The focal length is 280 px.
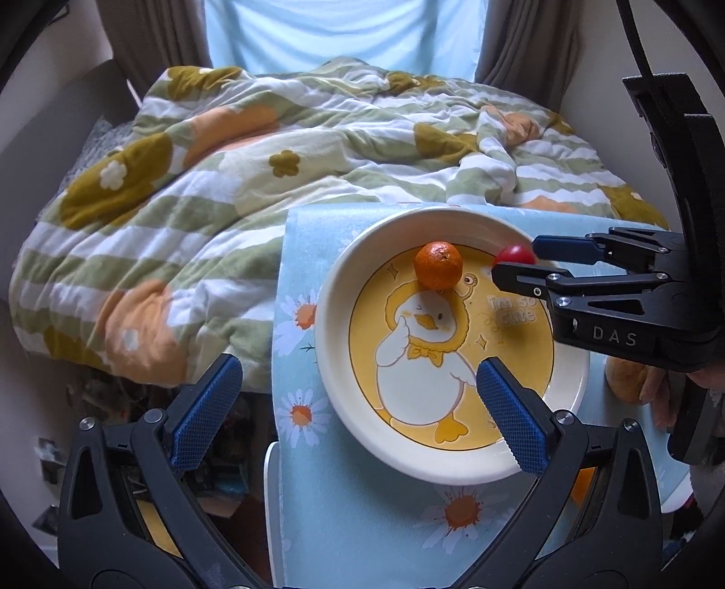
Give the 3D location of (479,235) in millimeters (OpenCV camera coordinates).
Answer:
(100, -35, 221)

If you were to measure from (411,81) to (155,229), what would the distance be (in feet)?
3.130

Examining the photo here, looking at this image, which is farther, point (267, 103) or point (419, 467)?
point (267, 103)

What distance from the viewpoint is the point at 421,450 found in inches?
5.61

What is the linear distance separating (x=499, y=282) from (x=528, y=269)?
26 millimetres

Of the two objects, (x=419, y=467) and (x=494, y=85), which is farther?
(x=494, y=85)

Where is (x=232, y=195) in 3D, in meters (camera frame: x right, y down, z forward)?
(-0.255, -0.163, 0.499)

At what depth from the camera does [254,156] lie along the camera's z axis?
52.3 centimetres

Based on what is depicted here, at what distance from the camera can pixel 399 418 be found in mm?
161

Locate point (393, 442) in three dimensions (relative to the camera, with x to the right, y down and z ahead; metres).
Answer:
(0.019, 0.095, 0.139)

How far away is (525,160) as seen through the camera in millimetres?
658

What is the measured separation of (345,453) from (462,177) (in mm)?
465

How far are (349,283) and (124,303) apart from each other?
19.50 inches

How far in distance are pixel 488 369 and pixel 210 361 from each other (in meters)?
0.414

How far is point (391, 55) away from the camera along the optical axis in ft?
3.385

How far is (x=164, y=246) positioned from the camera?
0.449 metres

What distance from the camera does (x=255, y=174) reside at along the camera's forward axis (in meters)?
0.516

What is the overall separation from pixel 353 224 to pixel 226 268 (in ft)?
0.845

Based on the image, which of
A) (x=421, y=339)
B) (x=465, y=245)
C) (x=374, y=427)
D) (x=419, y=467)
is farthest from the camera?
(x=465, y=245)

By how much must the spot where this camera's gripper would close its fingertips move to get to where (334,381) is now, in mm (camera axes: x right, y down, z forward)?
(-14, 23, 16)

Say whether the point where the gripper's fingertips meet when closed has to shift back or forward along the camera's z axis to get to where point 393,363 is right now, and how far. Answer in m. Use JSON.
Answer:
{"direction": "forward", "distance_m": 0.050}

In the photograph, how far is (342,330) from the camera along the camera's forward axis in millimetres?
184

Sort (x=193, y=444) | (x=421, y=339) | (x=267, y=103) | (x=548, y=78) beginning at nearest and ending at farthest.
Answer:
(x=193, y=444) → (x=421, y=339) → (x=267, y=103) → (x=548, y=78)

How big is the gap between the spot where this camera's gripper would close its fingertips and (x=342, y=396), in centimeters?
3.6

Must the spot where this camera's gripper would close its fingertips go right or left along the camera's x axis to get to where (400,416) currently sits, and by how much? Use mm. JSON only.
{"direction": "right", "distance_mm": 26}

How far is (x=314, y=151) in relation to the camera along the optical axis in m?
0.551

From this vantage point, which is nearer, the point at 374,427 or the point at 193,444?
the point at 193,444
